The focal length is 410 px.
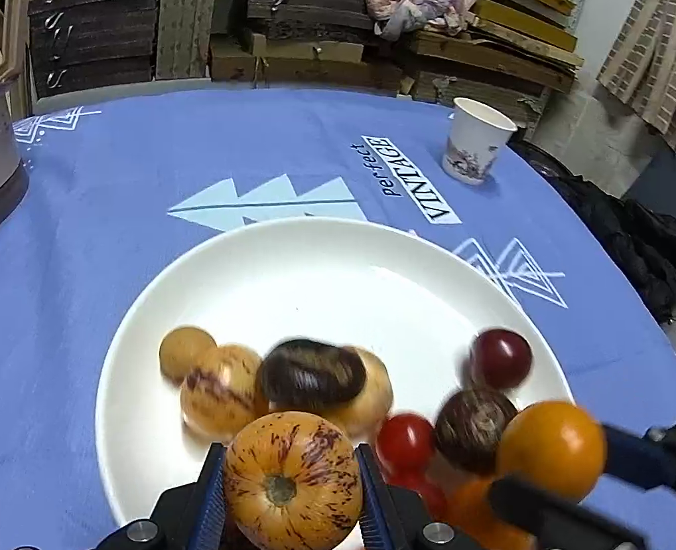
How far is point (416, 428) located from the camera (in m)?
0.177

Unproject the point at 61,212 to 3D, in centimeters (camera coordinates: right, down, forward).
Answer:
(-22.9, -6.4, 28.7)

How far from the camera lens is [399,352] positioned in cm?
24.4

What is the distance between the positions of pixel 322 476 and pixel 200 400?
0.253 ft

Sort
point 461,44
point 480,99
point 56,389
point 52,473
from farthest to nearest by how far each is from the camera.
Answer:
point 480,99 > point 461,44 > point 56,389 > point 52,473

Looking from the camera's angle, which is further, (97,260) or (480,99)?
(480,99)

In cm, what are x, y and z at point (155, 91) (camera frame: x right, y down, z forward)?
(-54.0, -60.2, 109.9)

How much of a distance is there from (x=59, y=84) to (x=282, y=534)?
1.389 m

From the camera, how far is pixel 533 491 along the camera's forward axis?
95 millimetres

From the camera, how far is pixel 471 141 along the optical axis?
1.360 ft

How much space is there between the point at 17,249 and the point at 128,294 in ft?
0.401

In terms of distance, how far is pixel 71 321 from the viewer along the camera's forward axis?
0.215 meters

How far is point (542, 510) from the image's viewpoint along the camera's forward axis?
9.2cm

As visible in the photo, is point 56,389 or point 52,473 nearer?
point 52,473

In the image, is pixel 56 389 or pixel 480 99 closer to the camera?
pixel 56 389

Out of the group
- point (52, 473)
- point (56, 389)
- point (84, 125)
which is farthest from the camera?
point (84, 125)

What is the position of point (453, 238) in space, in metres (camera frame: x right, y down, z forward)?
(0.104, -0.035, 0.358)

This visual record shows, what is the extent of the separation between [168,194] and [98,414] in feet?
0.742

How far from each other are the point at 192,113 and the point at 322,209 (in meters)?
0.231

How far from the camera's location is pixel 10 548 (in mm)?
114

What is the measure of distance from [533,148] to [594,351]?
1539 millimetres

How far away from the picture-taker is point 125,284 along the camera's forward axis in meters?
0.245

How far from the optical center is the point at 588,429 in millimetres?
104
